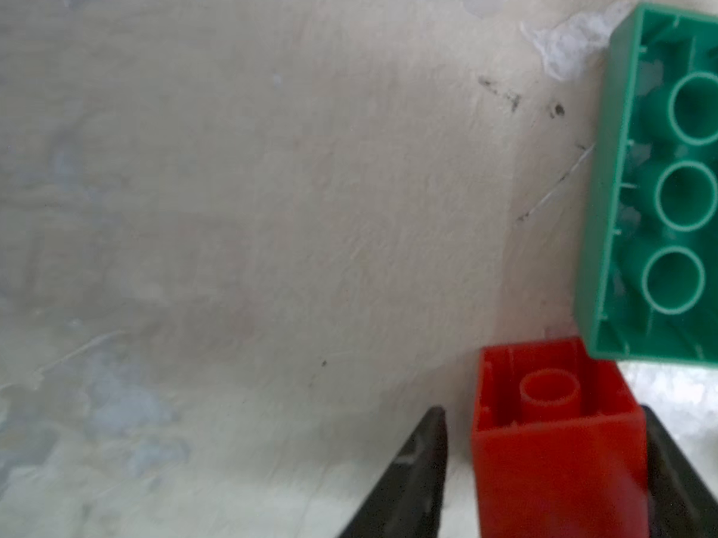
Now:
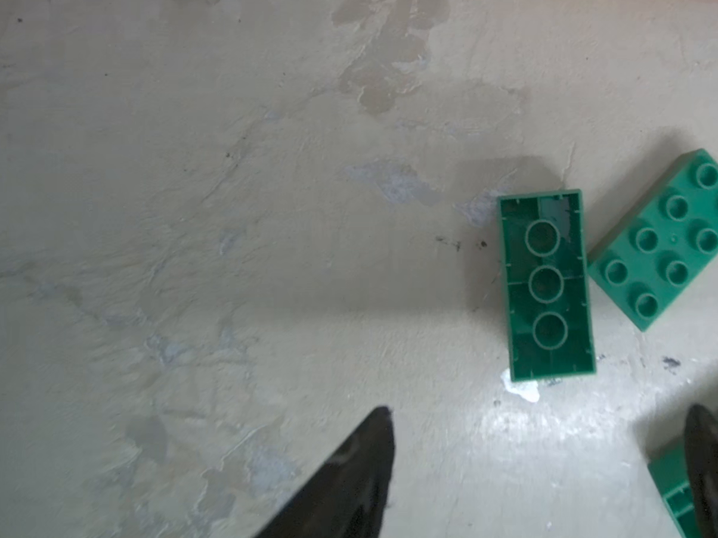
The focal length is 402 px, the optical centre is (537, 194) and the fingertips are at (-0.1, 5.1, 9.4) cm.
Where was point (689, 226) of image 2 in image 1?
out of view
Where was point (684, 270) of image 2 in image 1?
out of view
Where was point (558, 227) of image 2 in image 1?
out of view
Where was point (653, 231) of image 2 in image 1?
out of view
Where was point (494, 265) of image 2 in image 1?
[570, 152]
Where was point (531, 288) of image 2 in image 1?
[657, 197]
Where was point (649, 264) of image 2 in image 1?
out of view
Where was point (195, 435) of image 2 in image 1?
out of view
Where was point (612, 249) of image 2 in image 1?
out of view
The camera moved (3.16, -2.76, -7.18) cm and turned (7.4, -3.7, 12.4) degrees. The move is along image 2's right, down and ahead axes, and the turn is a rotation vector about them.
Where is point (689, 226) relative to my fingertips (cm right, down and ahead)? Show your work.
Match in image 1: out of view, so can't triangulate
Estimated depth ~ 15.4 cm
Right of the camera = (x - centre x) * depth / focal length = (689 - 537) * 15.4 / 402 = 5.8 cm
Down from the camera = (y - centre y) * depth / focal length = (226 - 194) * 15.4 / 402 = 1.2 cm
From the fingertips = (right, down, depth) - fingertips = (5.8, 1.2, 15.4) - (-0.1, 5.1, 9.4) = (5.9, -3.9, 6.0) cm
Would closing now pinch that exact spot? no
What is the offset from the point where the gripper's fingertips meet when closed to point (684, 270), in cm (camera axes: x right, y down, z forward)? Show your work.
Match in image 1: out of view, so can't triangulate
Estimated depth ~ 15.0 cm
Right of the camera = (x - centre x) * depth / focal length = (684 - 537) * 15.0 / 402 = 5.5 cm
Down from the camera = (y - centre y) * depth / focal length = (270 - 194) * 15.0 / 402 = 2.8 cm
From the fingertips = (right, down, depth) - fingertips = (5.5, 2.8, 15.0) - (-0.1, 5.1, 9.4) = (5.6, -2.3, 5.6) cm
Would closing now pinch that exact spot? no
